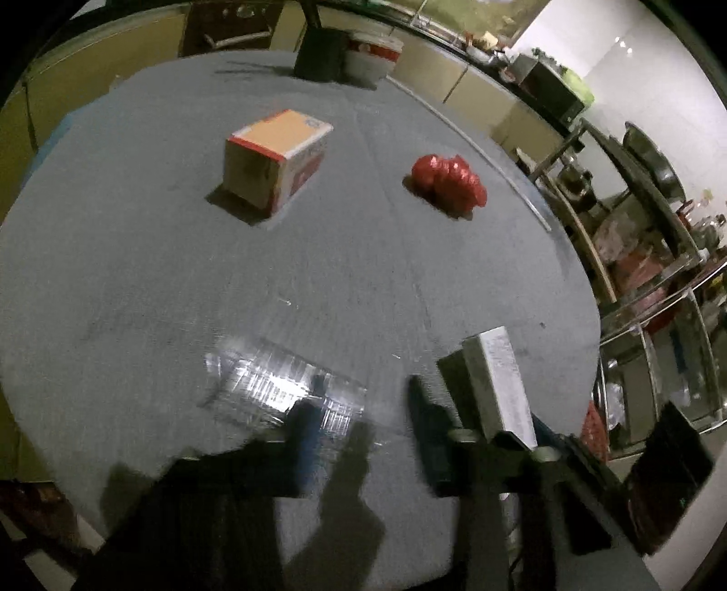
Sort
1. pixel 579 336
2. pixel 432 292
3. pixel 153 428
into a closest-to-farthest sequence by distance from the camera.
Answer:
pixel 153 428
pixel 432 292
pixel 579 336

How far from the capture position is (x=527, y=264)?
28.8 cm

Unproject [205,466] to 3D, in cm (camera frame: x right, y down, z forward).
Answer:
(-4.5, 4.4, 6.2)

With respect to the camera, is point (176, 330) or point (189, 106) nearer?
point (176, 330)

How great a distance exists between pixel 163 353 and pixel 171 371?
0.011 meters

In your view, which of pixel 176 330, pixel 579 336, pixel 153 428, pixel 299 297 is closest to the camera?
pixel 153 428

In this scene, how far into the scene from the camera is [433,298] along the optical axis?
0.647 feet

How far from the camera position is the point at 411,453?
5.53 inches

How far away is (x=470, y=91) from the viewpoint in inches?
39.80

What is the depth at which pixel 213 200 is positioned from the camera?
0.163 metres

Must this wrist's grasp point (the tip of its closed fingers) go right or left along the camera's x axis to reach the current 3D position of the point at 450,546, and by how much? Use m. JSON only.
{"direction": "right", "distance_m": 0.054}

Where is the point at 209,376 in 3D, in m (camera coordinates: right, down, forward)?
(-0.074, 0.031, 0.119)

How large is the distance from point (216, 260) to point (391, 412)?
0.432ft

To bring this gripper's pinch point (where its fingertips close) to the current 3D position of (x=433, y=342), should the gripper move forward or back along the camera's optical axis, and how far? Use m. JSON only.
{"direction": "forward", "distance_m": 0.049}

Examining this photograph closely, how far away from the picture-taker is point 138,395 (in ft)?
0.323

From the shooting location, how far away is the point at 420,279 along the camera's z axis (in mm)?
201

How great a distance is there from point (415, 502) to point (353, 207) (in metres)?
0.207

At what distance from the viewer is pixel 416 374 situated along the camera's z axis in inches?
6.45

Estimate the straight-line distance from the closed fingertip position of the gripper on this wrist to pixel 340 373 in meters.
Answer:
0.020

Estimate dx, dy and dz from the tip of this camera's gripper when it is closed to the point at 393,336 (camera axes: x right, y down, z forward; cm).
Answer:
(1.9, -2.0, 3.9)

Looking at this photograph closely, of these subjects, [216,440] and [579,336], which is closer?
[216,440]

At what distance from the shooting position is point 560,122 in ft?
3.489

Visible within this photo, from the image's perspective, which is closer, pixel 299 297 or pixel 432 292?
pixel 299 297

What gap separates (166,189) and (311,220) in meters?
0.114

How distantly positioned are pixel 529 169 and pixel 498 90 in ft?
1.510

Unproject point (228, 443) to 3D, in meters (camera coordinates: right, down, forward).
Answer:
(-0.062, 0.061, 0.109)

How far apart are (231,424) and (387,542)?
0.333ft
